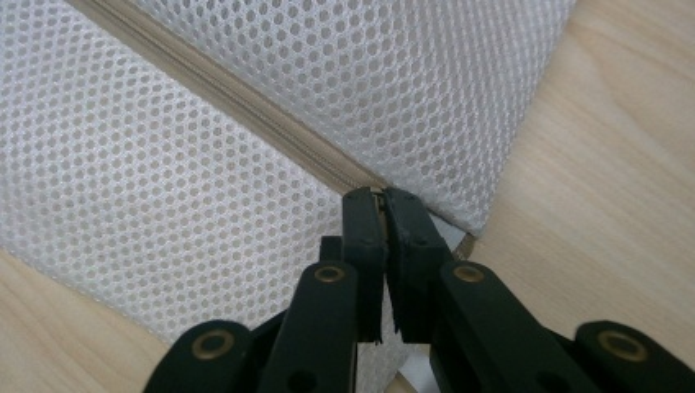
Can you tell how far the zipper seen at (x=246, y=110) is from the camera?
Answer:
about 12.8 cm
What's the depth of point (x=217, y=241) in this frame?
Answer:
about 12.0 cm
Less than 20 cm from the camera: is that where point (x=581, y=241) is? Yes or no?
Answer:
yes
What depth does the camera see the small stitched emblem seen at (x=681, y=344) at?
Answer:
not in frame
